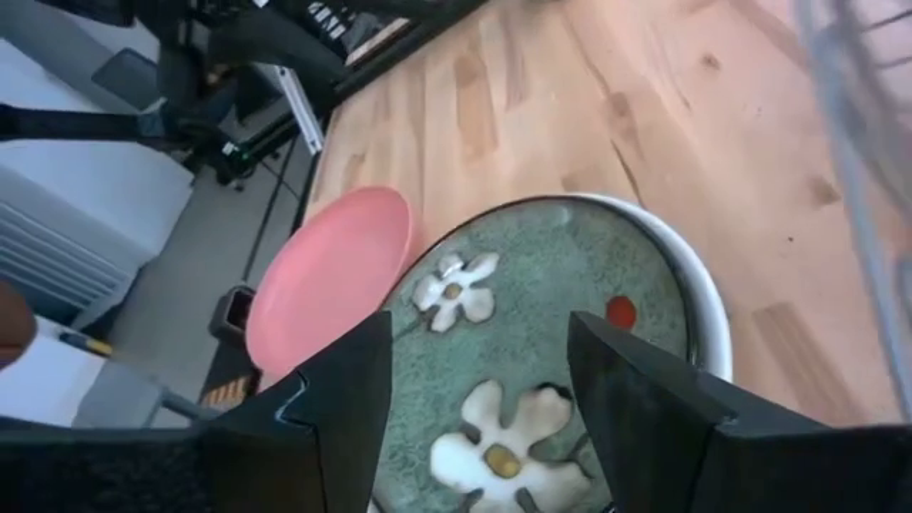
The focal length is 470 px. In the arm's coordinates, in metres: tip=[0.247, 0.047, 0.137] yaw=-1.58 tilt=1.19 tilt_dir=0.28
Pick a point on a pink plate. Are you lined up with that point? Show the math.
Pink plate: pixel (344, 258)
Spot straight below the gripper: (675, 487)
Offset right in the image ≈ -0.238 m
Offset up in the image ≈ 0.244 m
Image right, in the arm's axes = (cos(yaw), sin(yaw)) = (cos(-1.58), sin(-1.58)) = (-0.009, -1.000)
Image up, in the arm's axes = (-sin(yaw), cos(yaw)) = (1.000, -0.009)
Move = offset right · image right + offset up · image up = -0.238 · (-0.009, -1.000) + 0.244 · (1.000, -0.009) = (0.246, 0.236) m
New position = tip + move = (0.247, 0.047) + (0.246, 0.236) = (0.493, 0.283) m
Length of the move = √(0.246² + 0.236²) = 0.341 m
Lined up (within 0.02 m)? 0.341 ≥ 0.02, so no
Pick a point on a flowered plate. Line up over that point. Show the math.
Flowered plate: pixel (549, 257)
Spot straight below the gripper: (675, 487)
Offset right in the image ≈ -0.030 m
Offset up in the image ≈ 0.135 m
Image right, in the arm's axes = (cos(yaw), sin(yaw)) = (cos(-1.58), sin(-1.58)) = (-0.009, -1.000)
Image up, in the arm's axes = (-sin(yaw), cos(yaw)) = (1.000, -0.009)
Move = offset right · image right + offset up · image up = -0.030 · (-0.009, -1.000) + 0.135 · (1.000, -0.009) = (0.135, 0.029) m
New position = tip + move = (0.247, 0.047) + (0.135, 0.029) = (0.382, 0.076) m
Length of the move = √(0.135² + 0.029²) = 0.138 m
Already lined up (within 0.02 m)? 0.138 ≥ 0.02, so no
